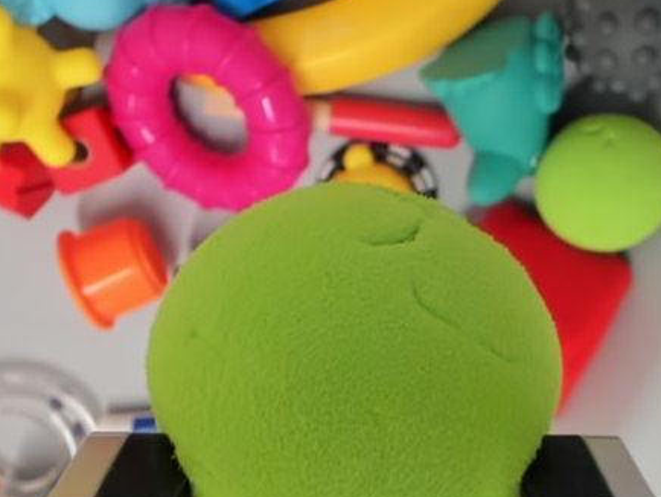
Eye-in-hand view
depth to the point at x=567, y=16 ... 31.8cm.
direct distance the point at x=577, y=66–the point at x=567, y=16 ... 2.1cm.
farther item, the point at x=348, y=427 vs the point at x=577, y=66 ... The point at x=577, y=66.
camera depth of the point at x=498, y=185 ... 33.5cm.
depth reading for the point at x=0, y=421 ... 42.8cm.
estimated depth of the point at x=561, y=116 ... 36.0cm.
